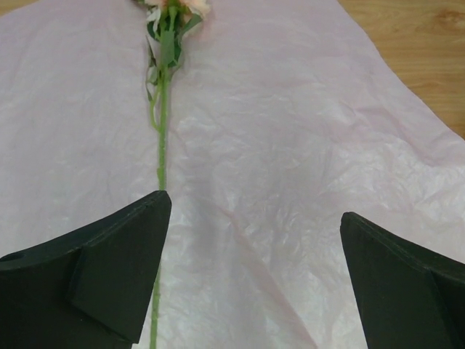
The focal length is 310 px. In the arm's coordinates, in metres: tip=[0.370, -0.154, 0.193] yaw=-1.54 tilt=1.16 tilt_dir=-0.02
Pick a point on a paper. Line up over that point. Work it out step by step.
Paper: at (308, 142)
Spot straight below the gripper: (230, 244)
Gap right in the image ≈ 0.084 m
Gap up in the image ≈ 0.115 m
Image right, in the arm's axes = (cos(yaw), sin(yaw)) = (cos(-1.54), sin(-1.54)) = (0.031, -1.000)
Image up, in the arm's axes = (-sin(yaw), cos(yaw)) = (1.000, 0.031)
Move = gap right · image right + gap up · image up = 0.084 · (0.031, -1.000) + 0.115 · (1.000, 0.031) = (0.118, -0.080) m
New position = tip + move = (0.370, -0.154) + (0.118, -0.080) = (0.488, -0.234) m
Length of the move = √(0.118² + (-0.080)²) = 0.143 m
Already lined up (within 0.02 m)? 0.143 ≥ 0.02, so no
